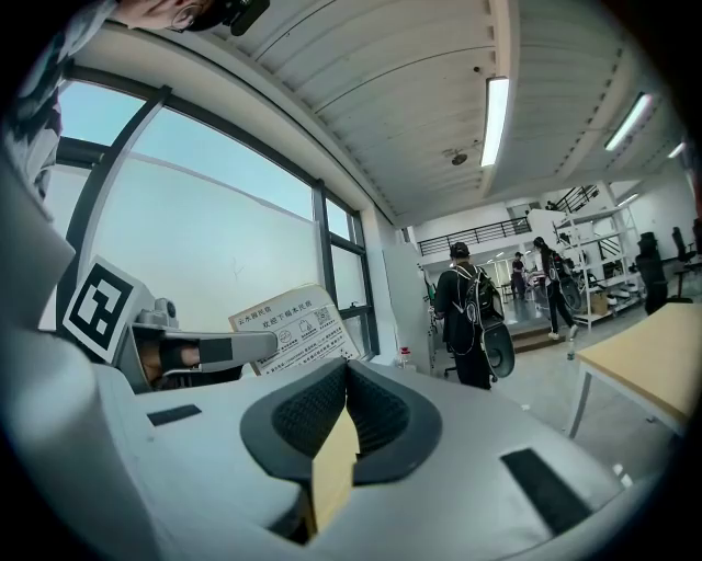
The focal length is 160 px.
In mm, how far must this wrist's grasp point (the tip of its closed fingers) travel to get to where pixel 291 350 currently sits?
80

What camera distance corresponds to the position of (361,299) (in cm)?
214.5

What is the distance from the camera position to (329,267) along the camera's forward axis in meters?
1.575

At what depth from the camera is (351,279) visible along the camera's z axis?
201.3 cm

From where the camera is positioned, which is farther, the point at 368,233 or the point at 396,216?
the point at 396,216

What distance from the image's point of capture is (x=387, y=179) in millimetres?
2191

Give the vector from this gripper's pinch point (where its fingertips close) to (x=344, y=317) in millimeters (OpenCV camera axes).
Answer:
(-3, 318, 1613)

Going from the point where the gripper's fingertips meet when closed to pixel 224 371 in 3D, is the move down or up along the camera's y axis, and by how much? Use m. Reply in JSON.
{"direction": "down", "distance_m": 0.025}

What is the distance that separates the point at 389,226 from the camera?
3.135m

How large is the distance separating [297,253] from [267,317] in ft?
4.176

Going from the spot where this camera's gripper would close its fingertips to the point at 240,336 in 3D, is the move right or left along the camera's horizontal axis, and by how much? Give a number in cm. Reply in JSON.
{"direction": "left", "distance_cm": 8.1}

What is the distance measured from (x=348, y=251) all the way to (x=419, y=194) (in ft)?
5.896

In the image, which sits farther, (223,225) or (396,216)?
(396,216)

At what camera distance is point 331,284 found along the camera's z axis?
1.552m

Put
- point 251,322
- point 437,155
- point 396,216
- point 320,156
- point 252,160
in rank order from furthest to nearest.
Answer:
point 396,216, point 437,155, point 320,156, point 252,160, point 251,322

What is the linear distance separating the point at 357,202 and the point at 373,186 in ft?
1.161

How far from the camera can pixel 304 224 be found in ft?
4.931

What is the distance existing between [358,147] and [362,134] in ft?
0.603

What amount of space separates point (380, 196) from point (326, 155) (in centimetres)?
132.5

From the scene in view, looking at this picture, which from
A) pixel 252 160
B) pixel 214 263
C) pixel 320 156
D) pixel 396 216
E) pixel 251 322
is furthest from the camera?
pixel 396 216

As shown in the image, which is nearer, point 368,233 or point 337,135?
point 337,135

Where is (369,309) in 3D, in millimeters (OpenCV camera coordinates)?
(314, 375, 2220)

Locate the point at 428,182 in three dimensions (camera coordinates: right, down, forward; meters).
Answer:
(1.324, -1.603, 2.275)

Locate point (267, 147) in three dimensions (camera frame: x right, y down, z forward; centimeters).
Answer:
(-71.2, -122.1, 117.5)

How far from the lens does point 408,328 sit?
6.429 feet

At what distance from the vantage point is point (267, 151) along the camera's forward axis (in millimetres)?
1183

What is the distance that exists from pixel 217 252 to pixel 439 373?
8.605ft
